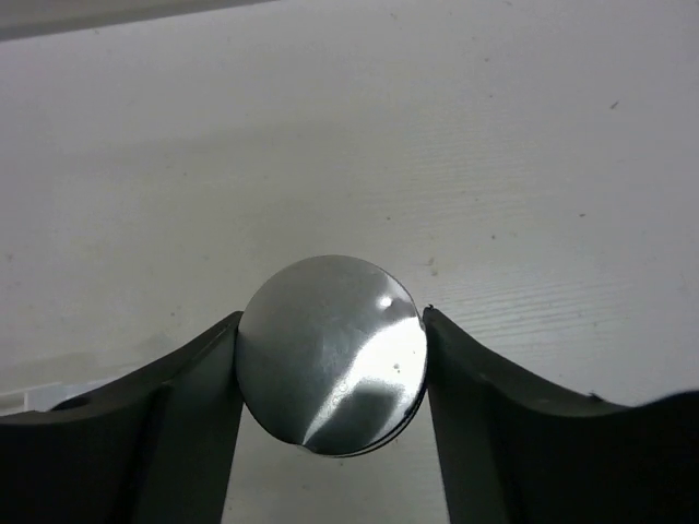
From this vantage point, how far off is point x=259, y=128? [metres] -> about 0.321m
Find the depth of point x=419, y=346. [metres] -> about 0.120m
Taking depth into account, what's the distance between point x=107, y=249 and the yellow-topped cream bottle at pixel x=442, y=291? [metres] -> not visible
